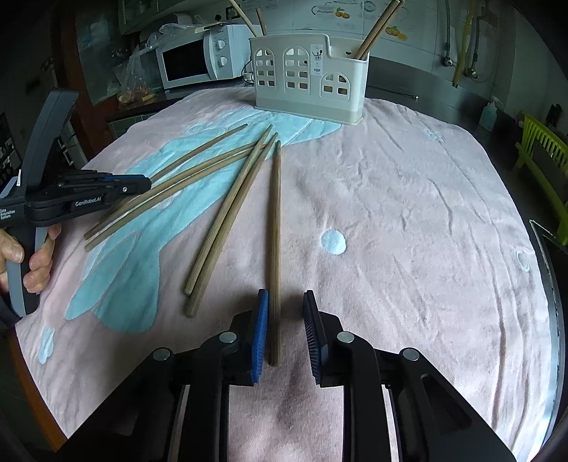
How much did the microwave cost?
The photo doesn't show a price, so I can't tell what the microwave cost.
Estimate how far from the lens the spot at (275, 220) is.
About 167 mm.
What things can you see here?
I can see several thin sticks on a cloth-covered table, a white basket holding more sticks, a white microwave, a green chair, a hand with a black gripper on the left, and black gripper jaws at the bottom.
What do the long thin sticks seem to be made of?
They seem to be made of wood.
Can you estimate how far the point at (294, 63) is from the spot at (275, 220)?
About 266 mm.
